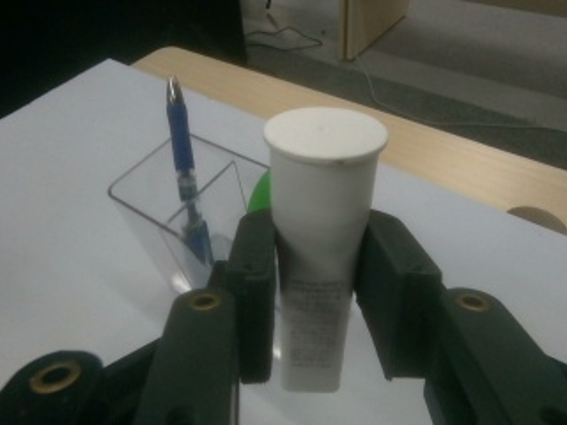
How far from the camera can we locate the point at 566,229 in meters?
0.312

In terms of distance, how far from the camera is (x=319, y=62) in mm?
1819

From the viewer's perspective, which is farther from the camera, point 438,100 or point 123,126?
point 438,100

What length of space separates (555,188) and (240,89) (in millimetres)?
362

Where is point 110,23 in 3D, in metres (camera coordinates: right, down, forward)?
(-0.434, -0.475, 0.961)

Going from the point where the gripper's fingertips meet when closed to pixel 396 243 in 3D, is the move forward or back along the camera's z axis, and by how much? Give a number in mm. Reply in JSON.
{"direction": "back", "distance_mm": 35}

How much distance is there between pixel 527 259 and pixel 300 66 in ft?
5.584

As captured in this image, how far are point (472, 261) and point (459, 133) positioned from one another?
129.2 cm

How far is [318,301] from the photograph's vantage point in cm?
9.1

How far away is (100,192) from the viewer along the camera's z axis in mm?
360

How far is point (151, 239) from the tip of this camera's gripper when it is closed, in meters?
0.138

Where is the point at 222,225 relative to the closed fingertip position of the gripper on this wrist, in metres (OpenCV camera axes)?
(-0.046, 0.002, 0.125)

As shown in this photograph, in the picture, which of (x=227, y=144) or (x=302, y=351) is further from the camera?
(x=227, y=144)

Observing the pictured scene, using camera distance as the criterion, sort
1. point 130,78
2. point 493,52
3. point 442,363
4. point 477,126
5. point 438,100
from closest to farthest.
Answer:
point 442,363
point 130,78
point 477,126
point 438,100
point 493,52

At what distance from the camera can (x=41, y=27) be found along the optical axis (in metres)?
0.797

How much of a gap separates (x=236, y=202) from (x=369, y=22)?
1805mm

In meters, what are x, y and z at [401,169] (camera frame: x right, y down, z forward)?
(0.115, -0.042, 0.375)

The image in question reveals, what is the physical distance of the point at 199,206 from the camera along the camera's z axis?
0.214m

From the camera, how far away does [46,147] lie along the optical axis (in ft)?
1.356

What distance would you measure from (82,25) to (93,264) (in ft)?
2.680

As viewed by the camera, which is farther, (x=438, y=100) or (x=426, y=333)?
(x=438, y=100)

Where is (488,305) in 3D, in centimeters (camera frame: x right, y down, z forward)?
(3.6, 1.6, 6.7)

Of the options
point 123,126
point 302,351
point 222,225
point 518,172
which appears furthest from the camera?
point 123,126

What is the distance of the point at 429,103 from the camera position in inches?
60.82

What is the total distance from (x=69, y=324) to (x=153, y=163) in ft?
0.455

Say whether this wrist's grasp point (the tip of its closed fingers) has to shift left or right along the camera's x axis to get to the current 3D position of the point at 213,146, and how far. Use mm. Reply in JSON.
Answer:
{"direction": "left", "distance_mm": 50}

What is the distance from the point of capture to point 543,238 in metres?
0.285
